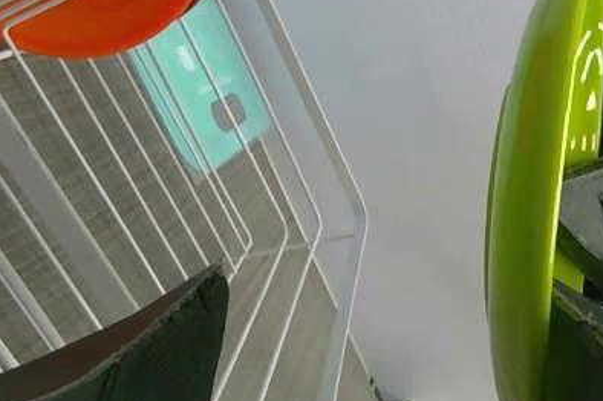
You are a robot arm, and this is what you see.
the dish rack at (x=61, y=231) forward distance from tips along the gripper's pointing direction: 0.022 m
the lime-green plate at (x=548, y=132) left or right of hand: right
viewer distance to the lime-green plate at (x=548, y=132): 0.110 m
